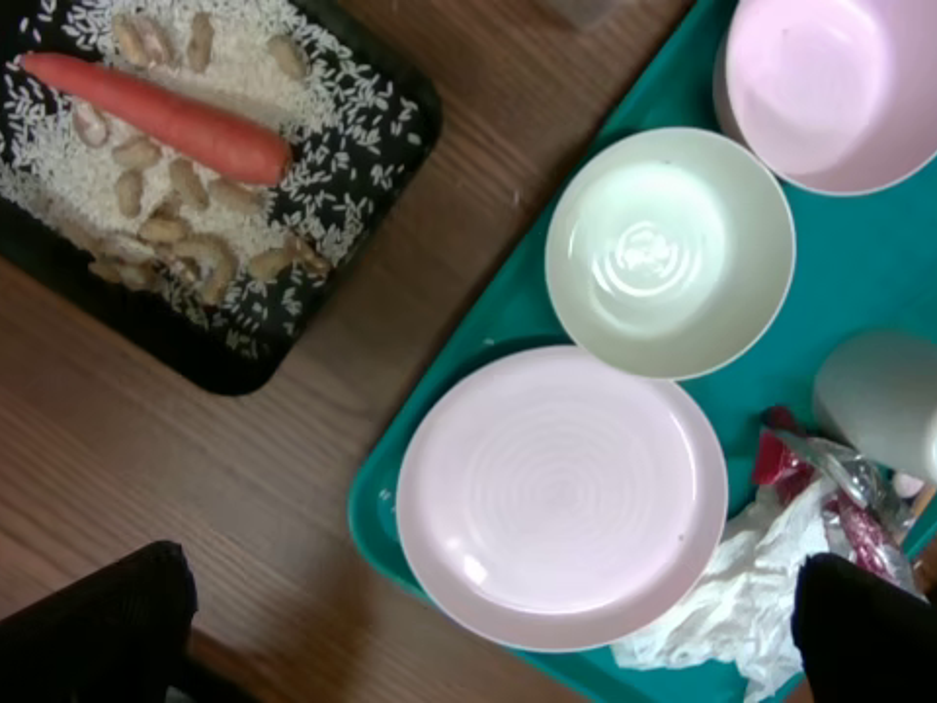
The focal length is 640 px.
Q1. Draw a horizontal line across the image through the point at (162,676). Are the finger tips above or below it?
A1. In the image, the finger tips are above the point at (162,676).

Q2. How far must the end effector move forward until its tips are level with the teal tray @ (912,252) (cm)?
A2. 26.8 centimeters along the approach axis.

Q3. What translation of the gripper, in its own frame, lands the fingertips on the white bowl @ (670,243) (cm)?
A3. Shift 9.2 centimeters right, 2.3 centimeters down and 25.4 centimeters forward.

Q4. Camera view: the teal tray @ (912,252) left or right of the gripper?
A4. My answer: right.

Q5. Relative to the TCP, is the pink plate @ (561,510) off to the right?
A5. yes

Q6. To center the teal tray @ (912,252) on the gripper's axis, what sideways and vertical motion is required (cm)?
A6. The sideways and vertical offset from the gripper's axis to the teal tray @ (912,252) is 23.1 centimeters right and 3.2 centimeters down.

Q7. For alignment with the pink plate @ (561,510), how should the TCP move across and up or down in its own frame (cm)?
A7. The in-plane displacement from the gripper axis to the pink plate @ (561,510) amounts to 3.9 centimeters right and 17.6 centimeters down.

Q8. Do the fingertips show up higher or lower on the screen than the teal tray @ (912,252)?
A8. The fingertips are lower in the picture.

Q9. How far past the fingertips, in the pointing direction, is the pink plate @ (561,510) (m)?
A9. Roughly 0.224 meters ahead of the tips.

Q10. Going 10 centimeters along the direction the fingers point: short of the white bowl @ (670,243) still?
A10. yes

